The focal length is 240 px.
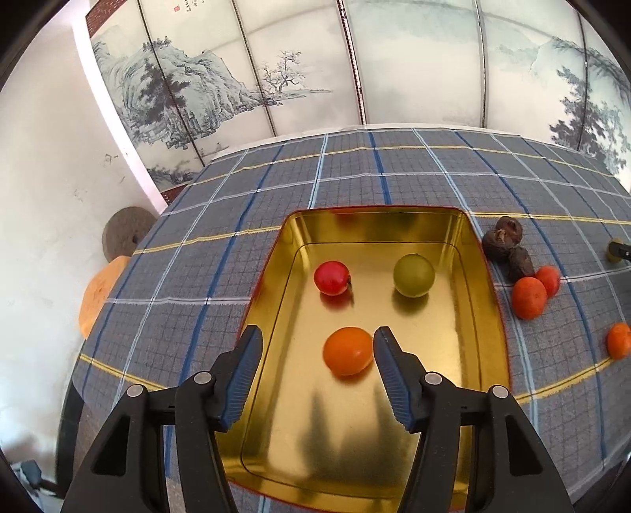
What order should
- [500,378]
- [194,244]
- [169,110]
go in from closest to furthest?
[500,378] → [194,244] → [169,110]

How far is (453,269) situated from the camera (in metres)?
0.209

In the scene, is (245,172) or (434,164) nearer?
(434,164)

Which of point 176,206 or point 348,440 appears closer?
point 348,440

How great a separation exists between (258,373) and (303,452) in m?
0.074

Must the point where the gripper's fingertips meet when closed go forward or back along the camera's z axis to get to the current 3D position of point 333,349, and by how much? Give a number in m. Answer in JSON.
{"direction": "forward", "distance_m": 0.027}

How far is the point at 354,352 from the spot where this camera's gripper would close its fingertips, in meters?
0.041

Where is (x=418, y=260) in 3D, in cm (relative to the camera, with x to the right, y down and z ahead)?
(8.3, -0.6, 18.5)

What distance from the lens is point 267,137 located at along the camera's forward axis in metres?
1.075

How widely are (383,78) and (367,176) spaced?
0.627m

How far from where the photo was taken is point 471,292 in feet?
0.582

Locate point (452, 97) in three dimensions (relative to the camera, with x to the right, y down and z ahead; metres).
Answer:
(0.501, -0.626, 0.625)

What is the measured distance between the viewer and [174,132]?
1.060m

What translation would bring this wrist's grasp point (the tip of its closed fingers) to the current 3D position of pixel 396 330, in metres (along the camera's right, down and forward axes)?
(0.066, 0.017, 0.056)

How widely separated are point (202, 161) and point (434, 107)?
4.047 feet

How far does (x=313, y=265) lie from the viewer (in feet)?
0.823

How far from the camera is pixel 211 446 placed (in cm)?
4.6

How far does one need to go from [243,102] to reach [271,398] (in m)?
1.223

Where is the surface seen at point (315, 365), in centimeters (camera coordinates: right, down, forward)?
(-0.1, 7.7, 18.2)

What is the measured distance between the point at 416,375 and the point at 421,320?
12.1 cm

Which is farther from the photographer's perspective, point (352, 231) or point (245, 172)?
point (245, 172)

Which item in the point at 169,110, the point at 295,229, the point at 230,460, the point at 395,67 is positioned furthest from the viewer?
the point at 169,110

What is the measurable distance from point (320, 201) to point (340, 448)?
28.9 centimetres

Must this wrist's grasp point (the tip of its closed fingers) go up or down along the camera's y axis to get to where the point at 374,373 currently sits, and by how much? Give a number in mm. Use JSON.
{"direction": "down", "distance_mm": 46}

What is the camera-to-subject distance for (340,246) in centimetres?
25.8

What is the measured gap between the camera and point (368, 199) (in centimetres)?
30.8

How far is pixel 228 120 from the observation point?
101.4 cm
